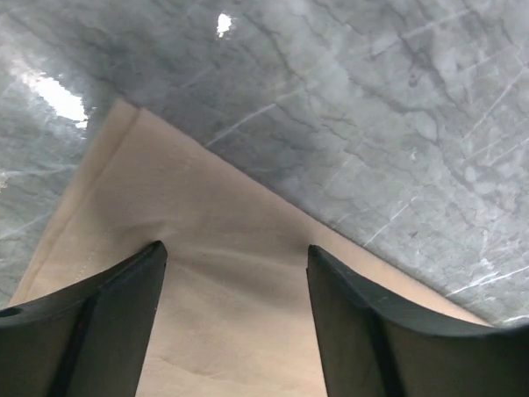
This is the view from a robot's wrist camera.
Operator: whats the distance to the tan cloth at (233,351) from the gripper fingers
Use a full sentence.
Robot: Distance from the claw tips to the tan cloth at (233,351) is estimated at 7.7 cm.
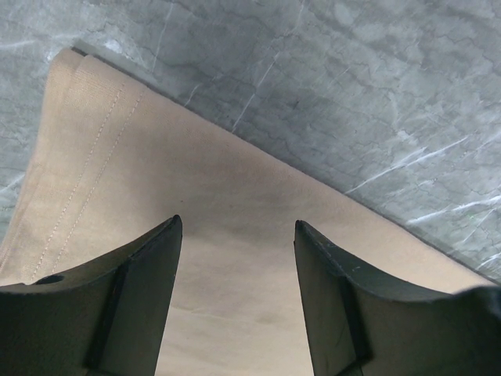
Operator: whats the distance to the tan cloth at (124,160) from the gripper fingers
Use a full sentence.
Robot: Distance from the claw tips to the tan cloth at (124,160) is estimated at 6.1 cm.
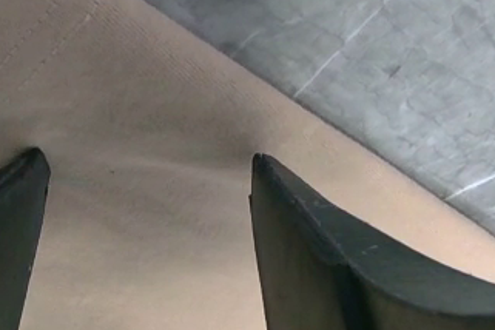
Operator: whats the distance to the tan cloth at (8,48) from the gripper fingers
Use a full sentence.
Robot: Distance from the claw tips to the tan cloth at (8,48) is estimated at 4.3 cm.
